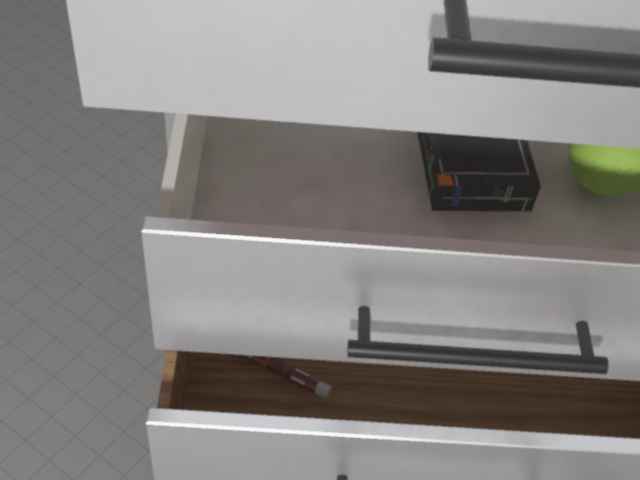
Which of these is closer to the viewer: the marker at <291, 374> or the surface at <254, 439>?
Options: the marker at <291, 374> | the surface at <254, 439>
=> the surface at <254, 439>
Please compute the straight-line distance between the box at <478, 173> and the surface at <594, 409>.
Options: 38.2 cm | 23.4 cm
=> 23.4 cm
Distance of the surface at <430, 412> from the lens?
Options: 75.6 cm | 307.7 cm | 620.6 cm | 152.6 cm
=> 75.6 cm
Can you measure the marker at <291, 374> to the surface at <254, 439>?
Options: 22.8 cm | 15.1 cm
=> 15.1 cm
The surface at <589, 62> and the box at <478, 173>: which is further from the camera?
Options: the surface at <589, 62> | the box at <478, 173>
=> the box at <478, 173>
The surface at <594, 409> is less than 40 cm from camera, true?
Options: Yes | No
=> No
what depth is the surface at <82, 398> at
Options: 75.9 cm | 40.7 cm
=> 75.9 cm
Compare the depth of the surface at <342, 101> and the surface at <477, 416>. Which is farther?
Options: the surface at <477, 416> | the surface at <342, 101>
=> the surface at <477, 416>
